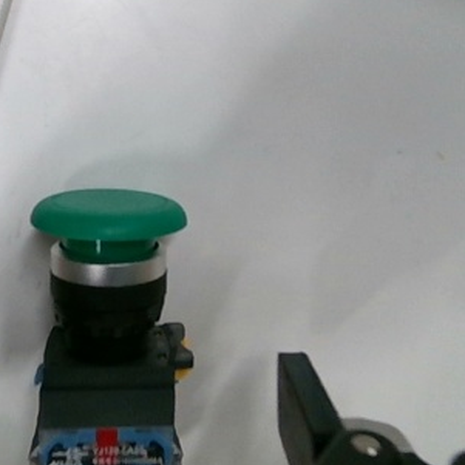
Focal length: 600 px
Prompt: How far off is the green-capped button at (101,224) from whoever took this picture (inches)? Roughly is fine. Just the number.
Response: 5

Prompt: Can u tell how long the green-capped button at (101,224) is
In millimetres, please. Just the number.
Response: 36

